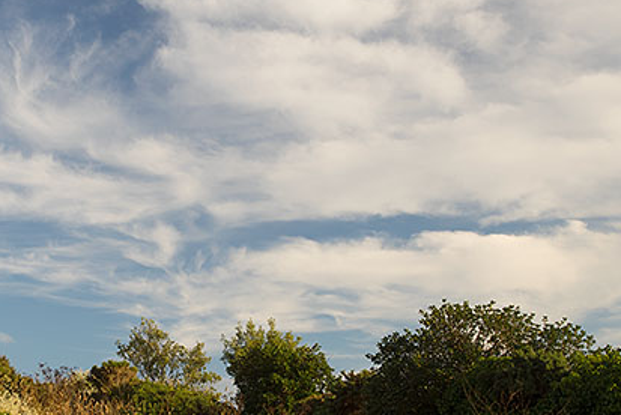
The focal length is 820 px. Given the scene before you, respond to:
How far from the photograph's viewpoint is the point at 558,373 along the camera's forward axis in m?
12.2

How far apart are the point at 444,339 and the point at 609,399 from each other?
327 cm

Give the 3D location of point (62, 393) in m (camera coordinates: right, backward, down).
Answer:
(-4.53, -14.33, 3.42)

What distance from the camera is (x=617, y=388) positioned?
37.0ft

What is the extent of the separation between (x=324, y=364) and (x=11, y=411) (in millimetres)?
7904

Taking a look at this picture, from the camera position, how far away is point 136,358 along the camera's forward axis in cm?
2878

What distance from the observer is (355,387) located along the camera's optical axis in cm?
1571

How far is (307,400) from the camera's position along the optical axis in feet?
55.8

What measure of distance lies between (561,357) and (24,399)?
28.0 feet

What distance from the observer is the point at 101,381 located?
54.3ft

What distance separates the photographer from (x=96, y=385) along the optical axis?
1637cm

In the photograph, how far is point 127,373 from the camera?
1706 centimetres

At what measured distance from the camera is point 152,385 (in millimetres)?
15992

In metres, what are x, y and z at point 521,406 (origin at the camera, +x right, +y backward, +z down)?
(2.89, -12.10, 2.82)

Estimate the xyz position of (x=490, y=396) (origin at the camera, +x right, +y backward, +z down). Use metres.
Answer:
(2.57, -12.50, 2.78)
